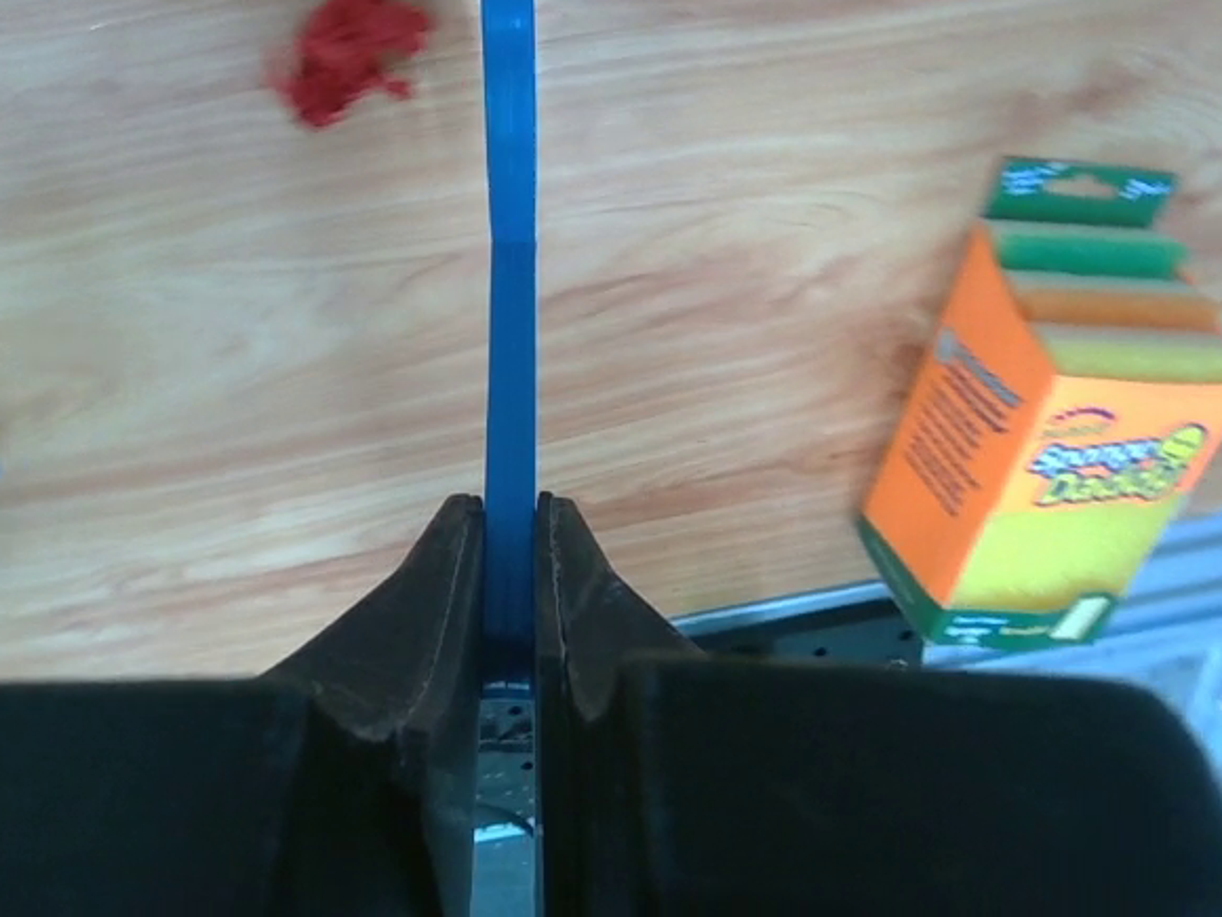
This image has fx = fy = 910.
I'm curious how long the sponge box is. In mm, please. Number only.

179

